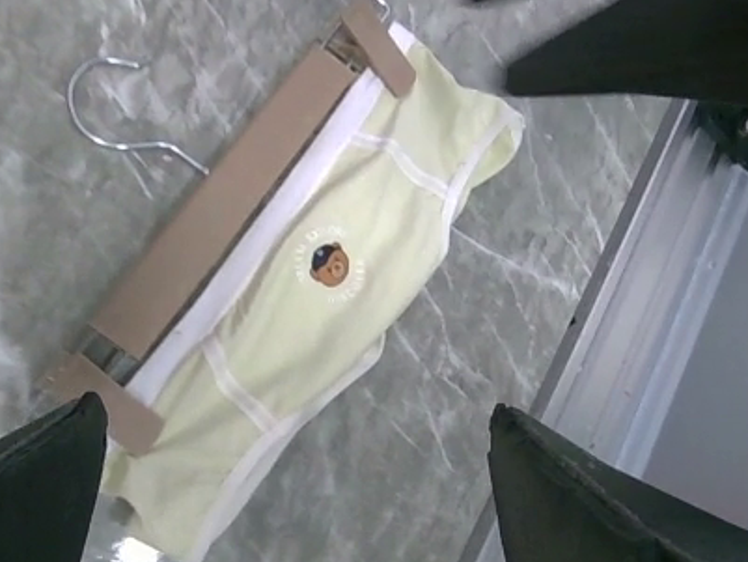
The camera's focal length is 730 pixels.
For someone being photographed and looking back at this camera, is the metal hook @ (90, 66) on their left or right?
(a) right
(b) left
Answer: a
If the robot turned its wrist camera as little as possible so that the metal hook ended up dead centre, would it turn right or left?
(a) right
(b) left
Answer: b
